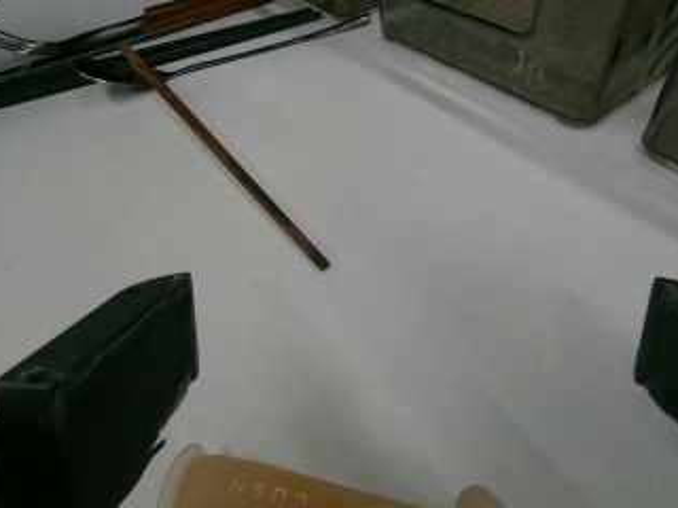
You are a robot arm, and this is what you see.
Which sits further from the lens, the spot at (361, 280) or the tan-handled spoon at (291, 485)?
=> The spot at (361, 280) is more distant.
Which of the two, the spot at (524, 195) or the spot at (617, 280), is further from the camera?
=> the spot at (524, 195)
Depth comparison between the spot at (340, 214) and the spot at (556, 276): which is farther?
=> Looks like the spot at (340, 214).
